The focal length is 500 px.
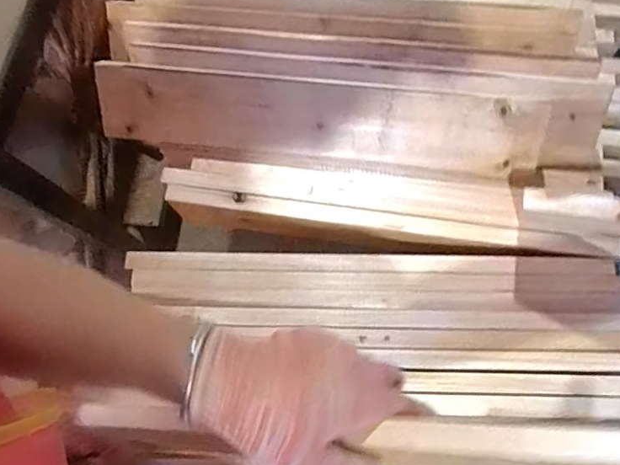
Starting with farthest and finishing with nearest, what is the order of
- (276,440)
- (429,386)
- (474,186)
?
1. (474,186)
2. (429,386)
3. (276,440)

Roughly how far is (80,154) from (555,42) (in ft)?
3.33

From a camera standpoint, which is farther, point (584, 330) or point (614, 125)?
point (614, 125)

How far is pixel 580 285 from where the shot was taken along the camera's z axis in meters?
0.50

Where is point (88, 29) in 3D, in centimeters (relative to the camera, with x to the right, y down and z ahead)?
(-51.5, -47.3, 118.6)

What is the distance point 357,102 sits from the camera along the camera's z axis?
51.1 centimetres

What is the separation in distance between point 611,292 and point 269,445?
1.270 ft

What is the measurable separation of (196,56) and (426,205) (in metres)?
0.29

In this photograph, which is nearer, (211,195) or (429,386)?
(429,386)

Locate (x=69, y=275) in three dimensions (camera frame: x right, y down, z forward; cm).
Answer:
(-15.7, 2.8, 34.0)

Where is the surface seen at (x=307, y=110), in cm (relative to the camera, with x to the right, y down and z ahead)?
(-0.2, -12.7, 52.1)

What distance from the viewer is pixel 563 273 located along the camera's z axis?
19.80 inches

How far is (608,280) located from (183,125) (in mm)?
475

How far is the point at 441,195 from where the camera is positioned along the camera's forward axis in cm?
53.0

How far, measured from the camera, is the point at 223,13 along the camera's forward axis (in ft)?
1.78

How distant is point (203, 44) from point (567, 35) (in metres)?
0.39

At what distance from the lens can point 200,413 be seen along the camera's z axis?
1.022 ft

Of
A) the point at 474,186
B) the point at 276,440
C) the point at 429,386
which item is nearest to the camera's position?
the point at 276,440

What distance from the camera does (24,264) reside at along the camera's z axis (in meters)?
0.33

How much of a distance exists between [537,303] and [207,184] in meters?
0.37

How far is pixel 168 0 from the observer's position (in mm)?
558

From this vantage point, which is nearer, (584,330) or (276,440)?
(276,440)

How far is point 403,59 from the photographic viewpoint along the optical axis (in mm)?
513
